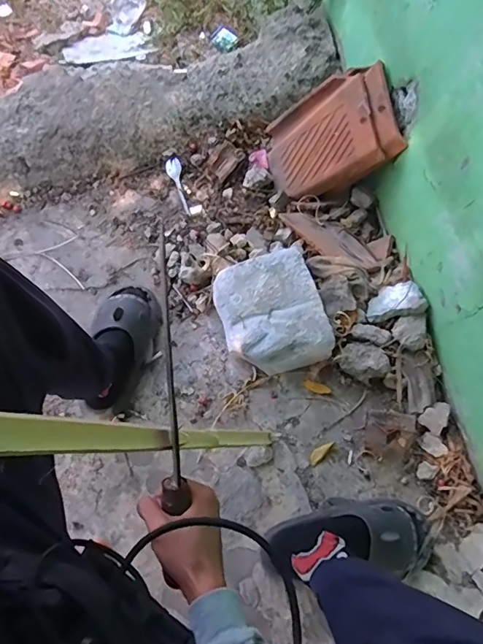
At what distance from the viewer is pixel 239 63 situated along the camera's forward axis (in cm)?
115.7

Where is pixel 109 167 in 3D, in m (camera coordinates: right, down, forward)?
(-0.323, -0.378, 1.143)

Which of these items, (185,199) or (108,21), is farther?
(108,21)

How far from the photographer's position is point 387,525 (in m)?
0.777

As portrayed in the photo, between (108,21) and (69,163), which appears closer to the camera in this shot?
(69,163)

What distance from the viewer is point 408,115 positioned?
0.875 metres

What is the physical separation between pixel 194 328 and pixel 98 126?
552 mm

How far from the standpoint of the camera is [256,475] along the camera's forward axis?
88.6 cm

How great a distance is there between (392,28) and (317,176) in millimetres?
303

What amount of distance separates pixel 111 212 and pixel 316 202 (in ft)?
1.604

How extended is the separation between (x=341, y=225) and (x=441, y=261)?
0.907 ft

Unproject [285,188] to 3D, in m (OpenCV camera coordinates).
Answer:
(0.105, -0.318, 1.113)

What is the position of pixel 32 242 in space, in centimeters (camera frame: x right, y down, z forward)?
(-48.9, -18.7, 109.0)

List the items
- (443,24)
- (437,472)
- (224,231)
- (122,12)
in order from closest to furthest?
(443,24)
(437,472)
(224,231)
(122,12)

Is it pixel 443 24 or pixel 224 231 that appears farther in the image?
pixel 224 231

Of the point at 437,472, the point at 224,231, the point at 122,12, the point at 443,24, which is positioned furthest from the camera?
the point at 122,12

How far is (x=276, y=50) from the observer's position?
1142 millimetres

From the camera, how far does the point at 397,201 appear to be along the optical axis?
0.991 metres

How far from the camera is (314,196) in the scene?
1.077 meters

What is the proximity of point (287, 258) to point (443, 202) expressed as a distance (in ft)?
1.004

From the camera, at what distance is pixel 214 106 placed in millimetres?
1148

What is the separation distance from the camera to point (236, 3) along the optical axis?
181.9 cm

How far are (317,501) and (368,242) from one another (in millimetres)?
560
